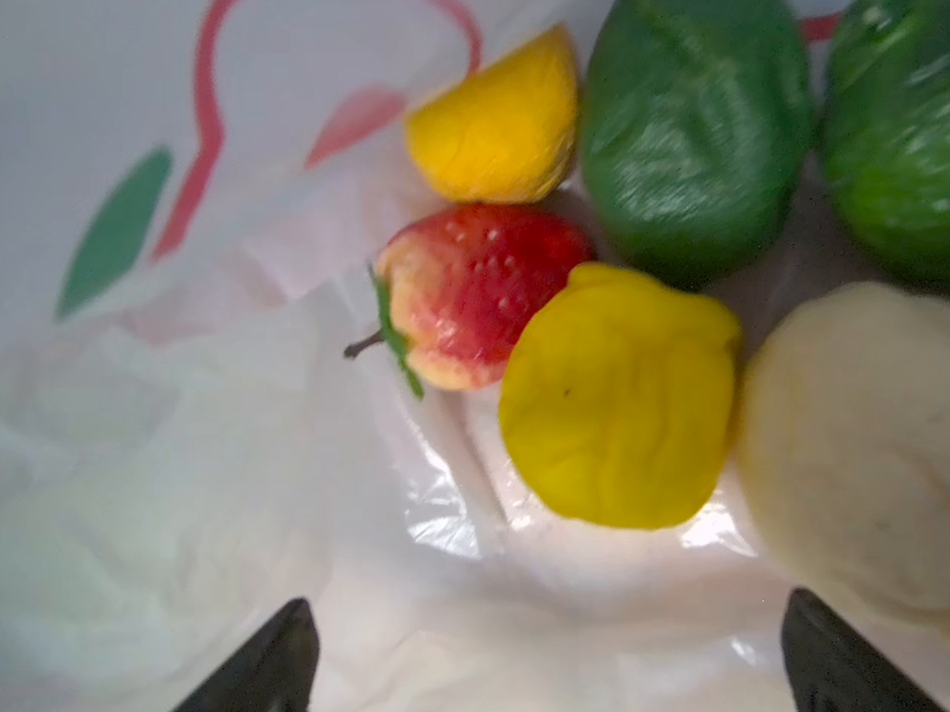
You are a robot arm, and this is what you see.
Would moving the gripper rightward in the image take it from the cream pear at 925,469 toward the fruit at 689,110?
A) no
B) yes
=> A)
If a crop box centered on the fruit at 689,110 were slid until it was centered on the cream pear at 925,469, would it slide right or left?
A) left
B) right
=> B)
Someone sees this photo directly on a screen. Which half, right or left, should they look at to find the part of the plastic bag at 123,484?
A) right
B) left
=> B)
